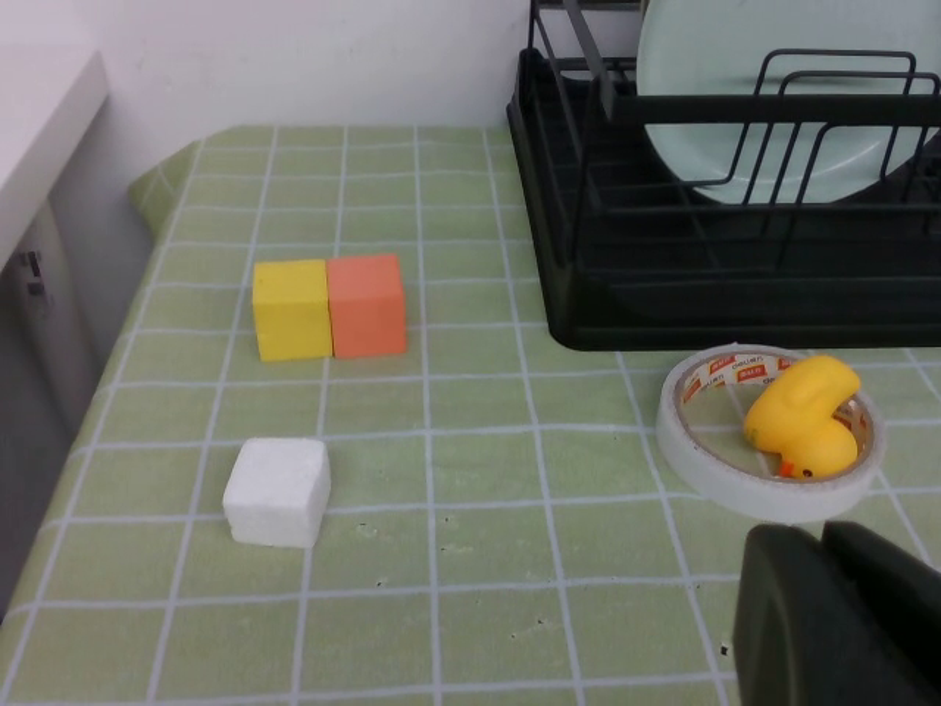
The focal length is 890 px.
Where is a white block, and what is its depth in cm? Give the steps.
Location: (275, 496)
Edges: (271, 544), (282, 439)
Size in pixels = √((282 − 271)² + (544 − 439)²) = 106 px
Physical size ≈ 4.3 cm
Depth = focal length × physical size ÷ size in pixels = 890 × 4.3 ÷ 106 = 36.1 cm
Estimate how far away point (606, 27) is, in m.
0.652
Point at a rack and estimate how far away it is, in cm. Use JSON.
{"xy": [649, 264], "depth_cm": 47.8}
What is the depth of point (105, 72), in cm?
64.3
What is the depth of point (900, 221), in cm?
51.4
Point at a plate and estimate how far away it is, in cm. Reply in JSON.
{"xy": [703, 47], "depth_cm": 51.5}
